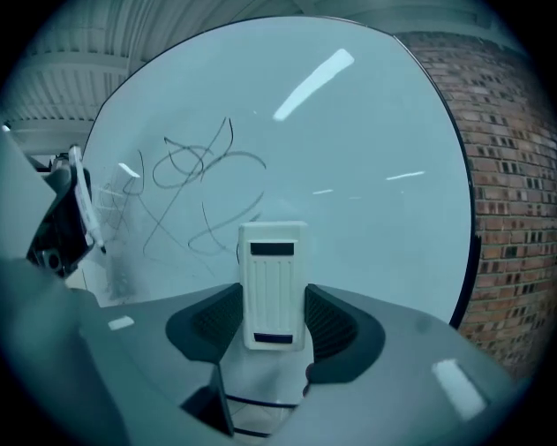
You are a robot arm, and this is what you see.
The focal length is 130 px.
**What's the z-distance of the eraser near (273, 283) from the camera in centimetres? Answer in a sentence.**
The camera is 9.4 cm from the eraser near (273, 283).

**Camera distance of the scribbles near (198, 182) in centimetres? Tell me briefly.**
Maybe 13.3 cm.

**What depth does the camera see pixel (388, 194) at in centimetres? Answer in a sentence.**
It's 12.0 cm away.

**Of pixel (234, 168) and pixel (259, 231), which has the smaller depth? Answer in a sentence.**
It looks like pixel (259, 231) is nearer.

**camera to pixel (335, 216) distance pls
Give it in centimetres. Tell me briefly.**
Close to 12.5 cm.

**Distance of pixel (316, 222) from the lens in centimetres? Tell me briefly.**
12.6 cm or so.

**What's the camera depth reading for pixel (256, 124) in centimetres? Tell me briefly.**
Maybe 12.6 cm.

